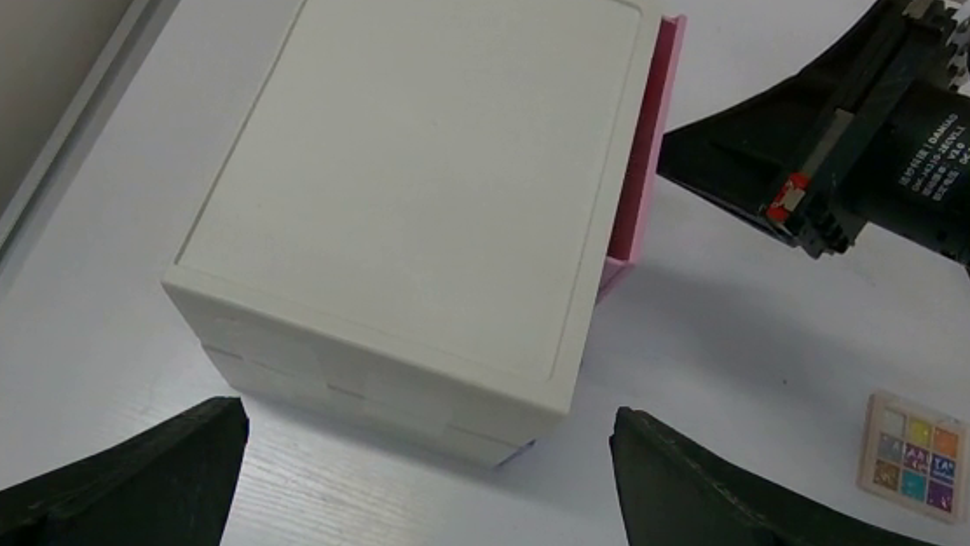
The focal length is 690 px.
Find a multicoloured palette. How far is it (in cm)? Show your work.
Pixel: (915, 449)
Opposite edges: (865, 437), (967, 477)
Size in pixels = sqrt((967 - 865)^2 + (477 - 437)^2) = 110 px
Real size ≈ 7.5 cm
Depth = focal length * real size / size in pixels = 690 * 7.5 / 110 = 47.0 cm
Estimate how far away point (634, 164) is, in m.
0.325
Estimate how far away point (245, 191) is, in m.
0.282
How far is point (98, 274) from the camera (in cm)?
42.9
